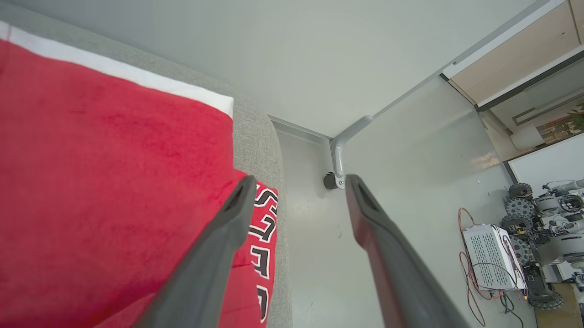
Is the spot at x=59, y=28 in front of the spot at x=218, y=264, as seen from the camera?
No

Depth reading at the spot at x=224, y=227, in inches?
The camera is separated from the spot at x=224, y=227 by 3.1 inches.

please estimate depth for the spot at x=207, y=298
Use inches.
Relative to the camera, the spot at x=207, y=298 sits at a depth of 2.3 inches.

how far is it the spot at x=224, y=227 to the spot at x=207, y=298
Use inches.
The vector from the spot at x=224, y=227 to the spot at x=207, y=298 has a length of 0.9 inches.

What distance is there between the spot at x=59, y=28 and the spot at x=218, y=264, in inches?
Measured point to point, the spot at x=59, y=28 and the spot at x=218, y=264 are 11.5 inches apart.

